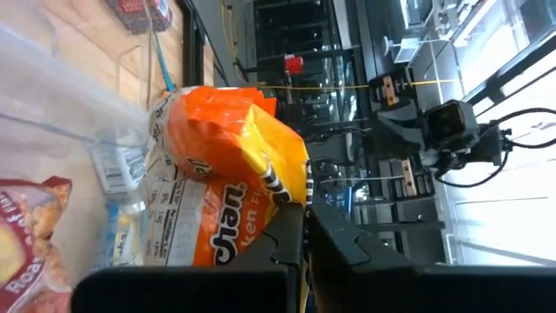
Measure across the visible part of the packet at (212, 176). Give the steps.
Real span ≈ 6.6 cm
Endpoints: (144, 174), (307, 179)
Span in pixels = sqrt((307 - 144)^2 + (179 - 174)^2) = 163 px
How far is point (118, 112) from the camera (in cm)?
18.5
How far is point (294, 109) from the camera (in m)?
5.078
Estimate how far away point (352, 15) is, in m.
5.082
